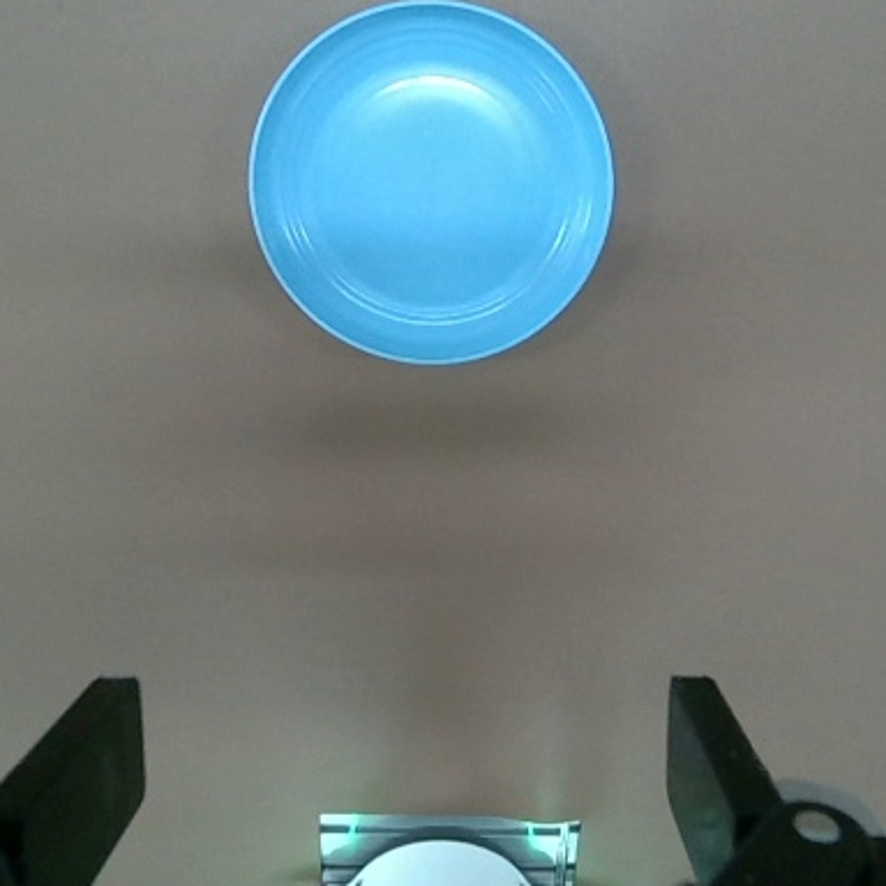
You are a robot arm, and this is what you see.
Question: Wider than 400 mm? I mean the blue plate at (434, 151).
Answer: no

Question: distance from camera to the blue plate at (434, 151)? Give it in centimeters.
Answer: about 49.6 cm

